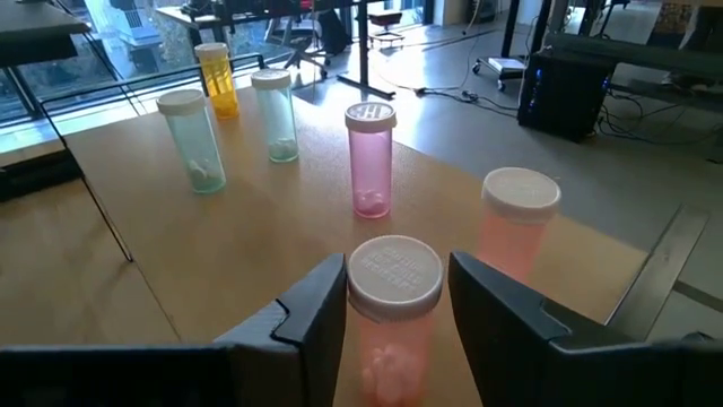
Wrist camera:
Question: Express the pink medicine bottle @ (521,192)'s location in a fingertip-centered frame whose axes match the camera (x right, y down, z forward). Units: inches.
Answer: (1.6, -0.9, 0.5)

